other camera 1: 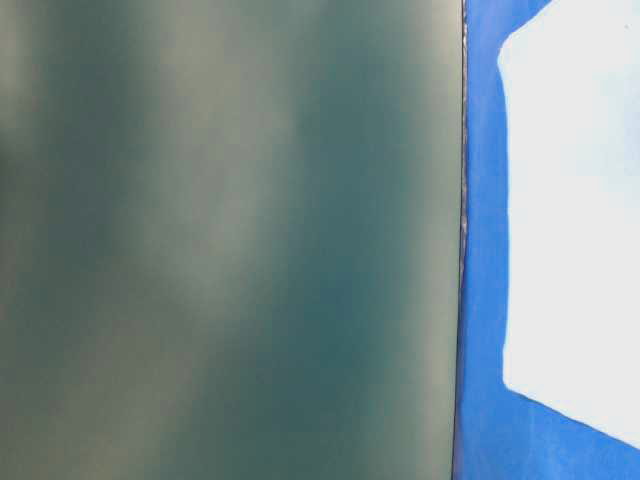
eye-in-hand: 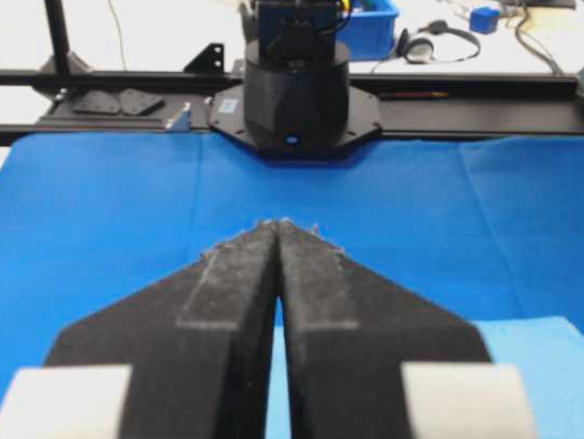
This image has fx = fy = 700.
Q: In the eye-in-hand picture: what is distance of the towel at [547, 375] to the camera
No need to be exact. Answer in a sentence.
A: The towel at [547, 375] sits about 0.44 m away.
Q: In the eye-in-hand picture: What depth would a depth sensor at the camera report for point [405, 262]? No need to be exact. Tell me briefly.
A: Looks like 0.53 m.
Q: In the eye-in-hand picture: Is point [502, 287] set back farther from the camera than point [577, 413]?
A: Yes.
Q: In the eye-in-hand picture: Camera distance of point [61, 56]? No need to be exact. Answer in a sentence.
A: It's 0.81 m away.
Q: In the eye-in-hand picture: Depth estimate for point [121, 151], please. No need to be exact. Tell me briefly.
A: Depth: 0.68 m.
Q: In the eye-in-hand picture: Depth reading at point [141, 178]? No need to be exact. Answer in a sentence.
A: It's about 0.64 m away.
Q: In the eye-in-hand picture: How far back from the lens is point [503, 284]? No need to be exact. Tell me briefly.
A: Roughly 0.51 m from the viewpoint.
